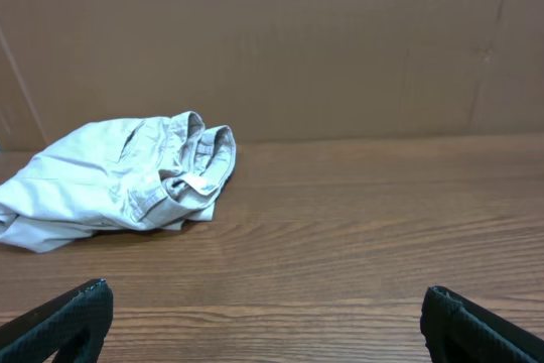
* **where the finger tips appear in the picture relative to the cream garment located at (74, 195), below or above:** below
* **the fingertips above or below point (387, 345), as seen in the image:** above
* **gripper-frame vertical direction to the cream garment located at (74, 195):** down
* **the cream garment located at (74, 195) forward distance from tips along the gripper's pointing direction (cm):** 25.2
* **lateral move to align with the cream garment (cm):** left 22.0
